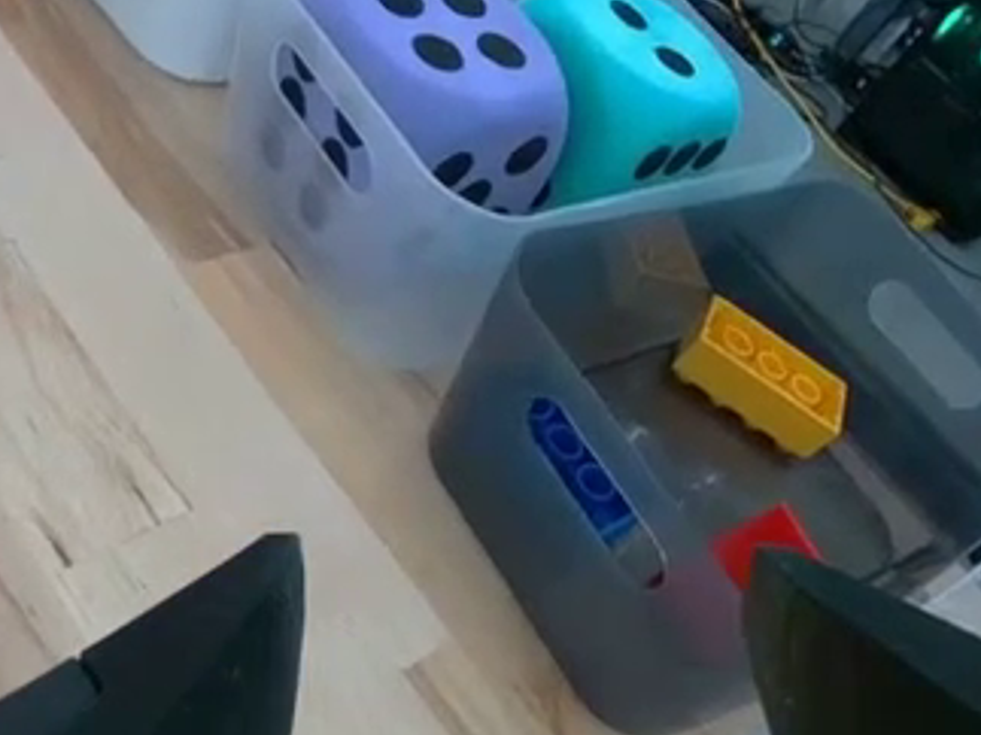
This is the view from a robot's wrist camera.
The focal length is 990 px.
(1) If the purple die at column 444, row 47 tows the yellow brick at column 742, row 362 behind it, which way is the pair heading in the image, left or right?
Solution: left
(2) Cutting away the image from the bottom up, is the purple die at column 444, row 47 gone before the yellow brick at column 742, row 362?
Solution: no
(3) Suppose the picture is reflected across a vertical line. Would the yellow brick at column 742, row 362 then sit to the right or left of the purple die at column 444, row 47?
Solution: left
